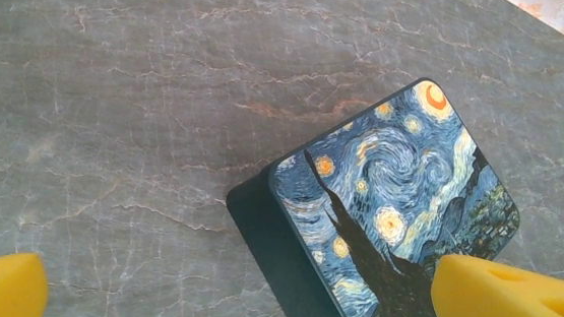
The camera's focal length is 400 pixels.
The axial distance from the jaws to the painted box at x=391, y=217 is 13 cm.
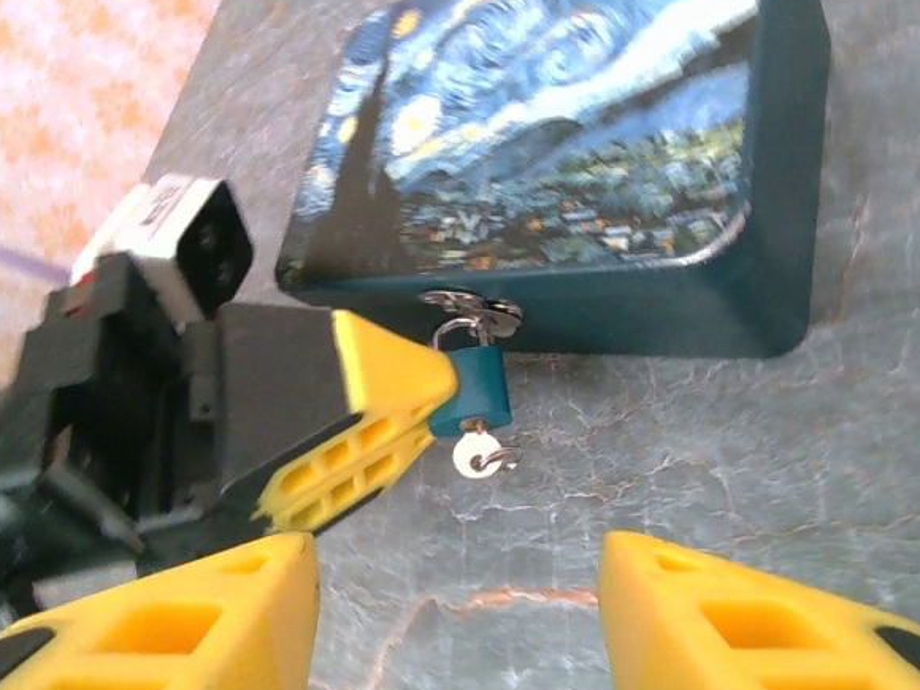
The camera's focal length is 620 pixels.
The axial distance from the jaws to the key is 8 cm.
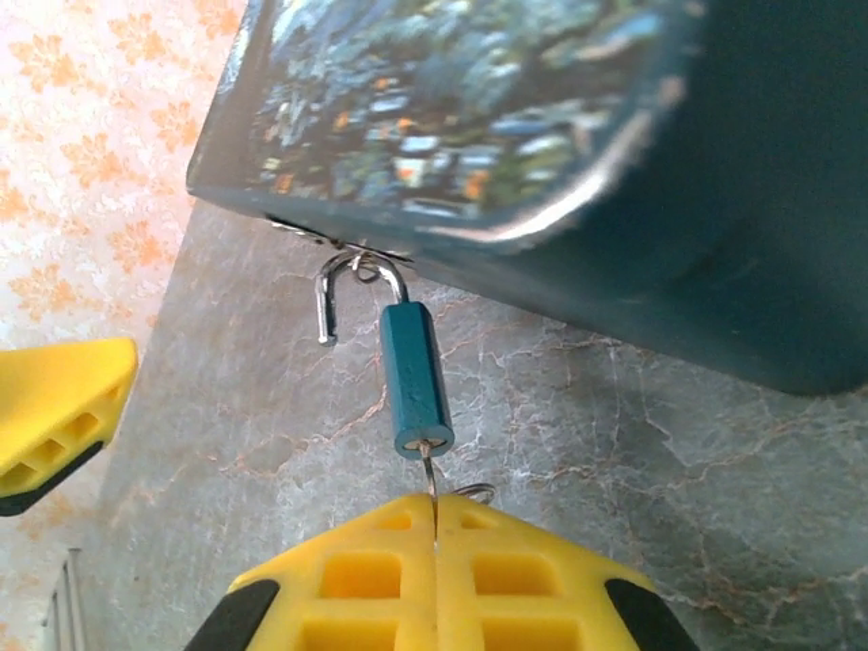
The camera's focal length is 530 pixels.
The axial distance from the jaws to the padlock at x=417, y=381 is 1 cm.
